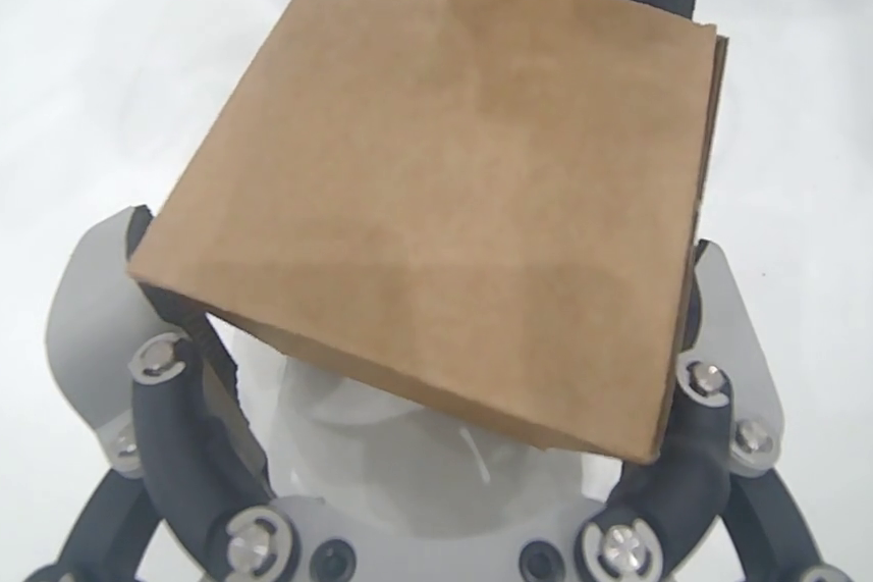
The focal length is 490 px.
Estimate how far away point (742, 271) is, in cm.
15.7
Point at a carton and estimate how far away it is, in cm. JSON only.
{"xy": [454, 186], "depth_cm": 7.8}
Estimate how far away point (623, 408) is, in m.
0.067
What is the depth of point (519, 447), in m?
0.137
